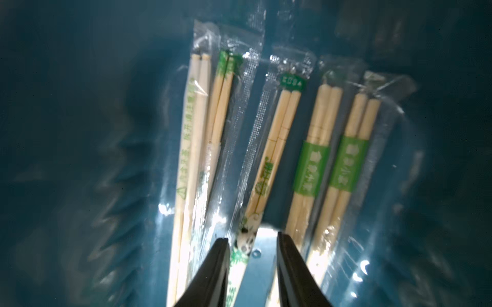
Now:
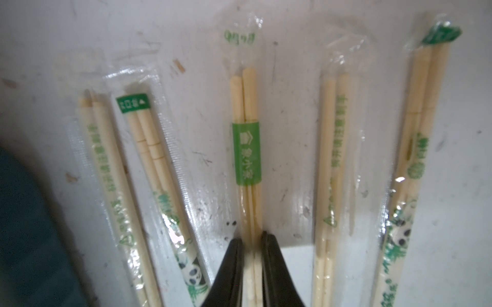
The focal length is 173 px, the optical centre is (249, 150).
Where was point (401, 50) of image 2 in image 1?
out of view
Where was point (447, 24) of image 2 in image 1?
out of view
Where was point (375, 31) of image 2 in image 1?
out of view
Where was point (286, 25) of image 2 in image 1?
out of view
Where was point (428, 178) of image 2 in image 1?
out of view
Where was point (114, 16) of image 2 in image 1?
out of view
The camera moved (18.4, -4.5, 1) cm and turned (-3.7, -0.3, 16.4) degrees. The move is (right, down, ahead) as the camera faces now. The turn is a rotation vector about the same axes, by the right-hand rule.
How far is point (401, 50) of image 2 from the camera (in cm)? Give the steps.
Same point in image 1: out of view, so can't triangulate
Depth ≈ 7.2 cm
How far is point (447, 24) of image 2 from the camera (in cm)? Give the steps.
Same point in image 1: out of view, so can't triangulate
Depth ≈ 7.0 cm
